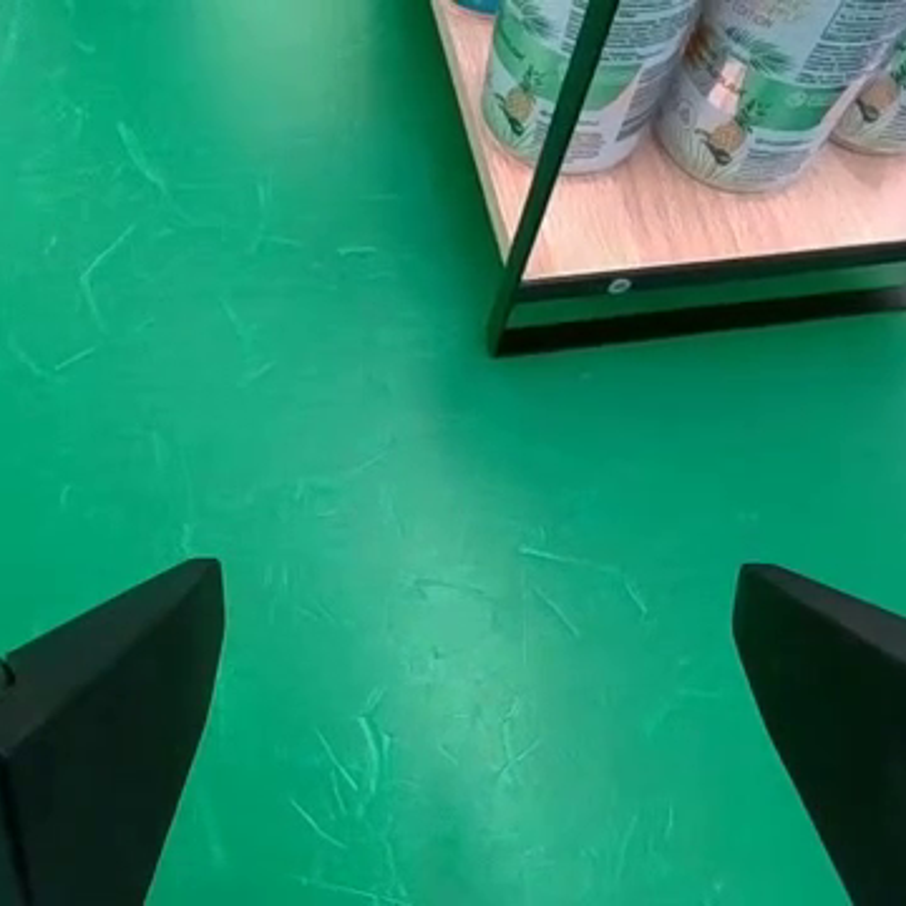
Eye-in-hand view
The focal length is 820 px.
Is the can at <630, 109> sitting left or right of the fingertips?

right

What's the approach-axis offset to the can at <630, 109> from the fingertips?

177 millimeters

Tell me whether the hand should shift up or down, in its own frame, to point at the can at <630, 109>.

up

